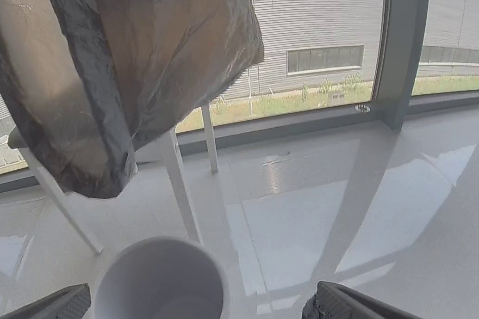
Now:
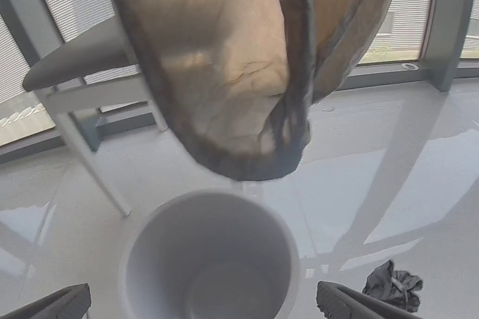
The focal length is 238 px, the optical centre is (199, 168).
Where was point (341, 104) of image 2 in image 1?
[296, 148]
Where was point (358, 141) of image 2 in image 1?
[309, 183]
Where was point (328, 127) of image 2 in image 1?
[287, 169]
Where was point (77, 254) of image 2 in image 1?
[53, 288]
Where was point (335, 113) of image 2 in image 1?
[291, 156]
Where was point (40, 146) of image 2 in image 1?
[16, 184]
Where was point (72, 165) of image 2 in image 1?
[47, 204]
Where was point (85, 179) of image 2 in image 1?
[60, 217]
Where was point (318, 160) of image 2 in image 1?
[271, 202]
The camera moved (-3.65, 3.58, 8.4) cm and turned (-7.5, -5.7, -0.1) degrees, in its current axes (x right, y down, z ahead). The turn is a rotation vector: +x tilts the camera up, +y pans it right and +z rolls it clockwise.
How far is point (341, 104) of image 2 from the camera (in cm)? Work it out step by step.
In image 1: (296, 148)
Lens distortion: too large to triangulate
Depth by eye ≈ 76.0 cm
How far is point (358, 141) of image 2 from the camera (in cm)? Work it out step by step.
In image 1: (309, 183)
Lens distortion: too large to triangulate
Depth by eye ≈ 63.7 cm
